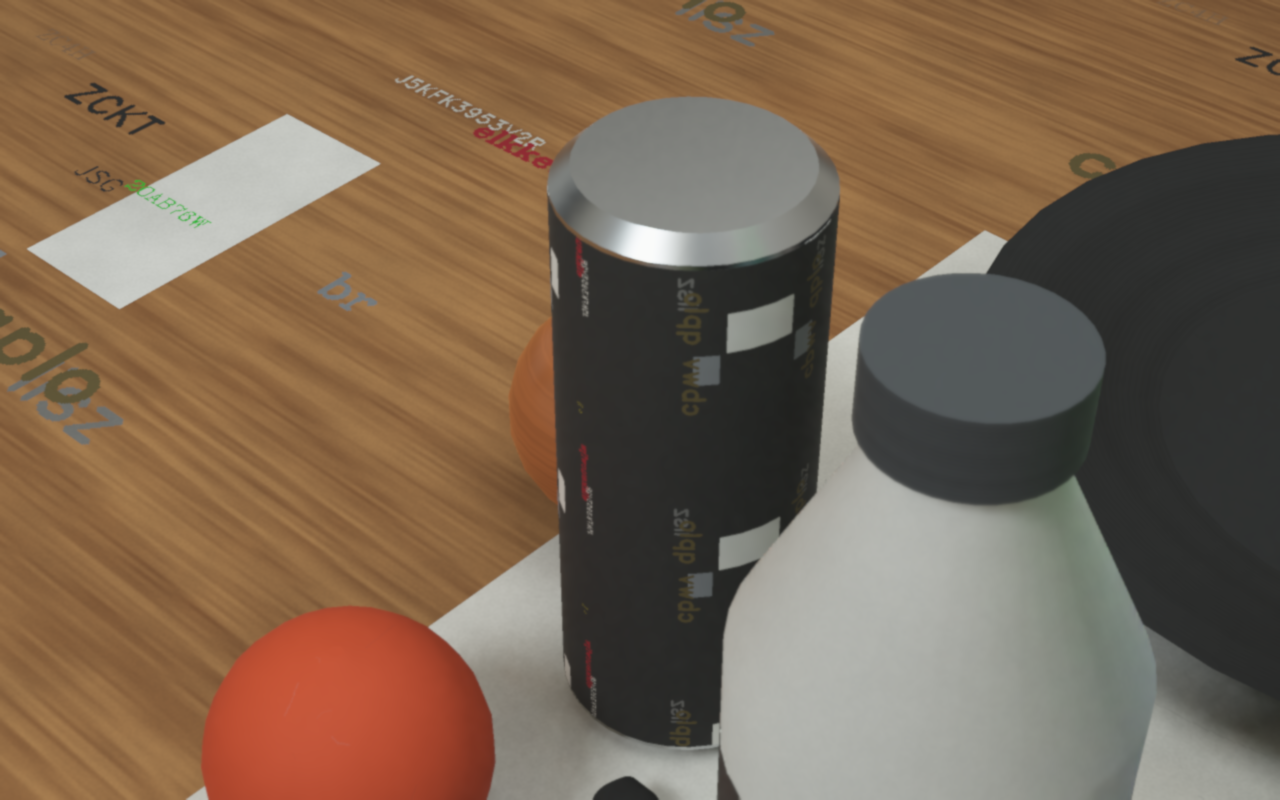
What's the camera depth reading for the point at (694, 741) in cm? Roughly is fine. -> 42
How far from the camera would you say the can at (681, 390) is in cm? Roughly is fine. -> 36
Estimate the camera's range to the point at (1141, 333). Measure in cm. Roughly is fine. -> 52
